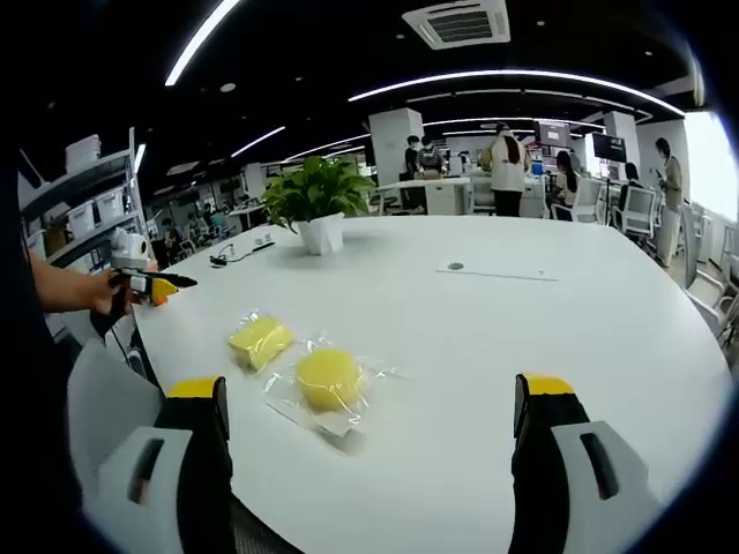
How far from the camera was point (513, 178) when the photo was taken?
2081 mm

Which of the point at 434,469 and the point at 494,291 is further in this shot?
the point at 494,291

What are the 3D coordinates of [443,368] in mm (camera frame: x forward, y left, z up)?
(292, -95, -126)

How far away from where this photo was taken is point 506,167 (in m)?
2.07

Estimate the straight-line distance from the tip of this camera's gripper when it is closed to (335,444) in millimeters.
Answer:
161

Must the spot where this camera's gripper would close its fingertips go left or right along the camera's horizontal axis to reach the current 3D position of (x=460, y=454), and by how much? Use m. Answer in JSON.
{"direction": "right", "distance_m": 0.075}

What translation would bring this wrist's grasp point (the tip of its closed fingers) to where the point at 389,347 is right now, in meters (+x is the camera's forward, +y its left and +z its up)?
(0.222, -0.015, -0.057)

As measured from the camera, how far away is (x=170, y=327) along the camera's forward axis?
48.7 cm

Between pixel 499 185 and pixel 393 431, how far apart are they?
2617 mm

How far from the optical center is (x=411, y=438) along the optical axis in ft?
0.68

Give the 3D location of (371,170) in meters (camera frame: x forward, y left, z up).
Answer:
(5.650, 0.011, 2.531)

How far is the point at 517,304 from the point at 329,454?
38.3 cm

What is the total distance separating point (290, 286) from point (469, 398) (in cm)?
50.5

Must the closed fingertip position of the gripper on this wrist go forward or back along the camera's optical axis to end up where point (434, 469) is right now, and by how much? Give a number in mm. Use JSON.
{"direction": "forward", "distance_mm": 41}

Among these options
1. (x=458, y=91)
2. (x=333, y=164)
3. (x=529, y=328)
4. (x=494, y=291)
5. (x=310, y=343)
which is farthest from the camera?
(x=458, y=91)

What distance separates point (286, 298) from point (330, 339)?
21.6 cm

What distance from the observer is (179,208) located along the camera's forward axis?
14.867 feet

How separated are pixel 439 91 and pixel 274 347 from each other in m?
5.49

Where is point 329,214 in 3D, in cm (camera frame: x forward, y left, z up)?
(76.0, 13.5, 18.8)

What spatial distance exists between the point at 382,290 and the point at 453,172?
5171mm

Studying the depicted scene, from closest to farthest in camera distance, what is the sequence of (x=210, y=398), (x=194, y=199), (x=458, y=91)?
(x=210, y=398)
(x=458, y=91)
(x=194, y=199)

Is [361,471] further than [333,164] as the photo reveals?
No

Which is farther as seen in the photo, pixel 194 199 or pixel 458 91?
pixel 194 199

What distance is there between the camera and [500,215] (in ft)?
7.87

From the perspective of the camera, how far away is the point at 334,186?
0.72 meters

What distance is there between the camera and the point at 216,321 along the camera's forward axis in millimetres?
490

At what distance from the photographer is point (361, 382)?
10.71 inches
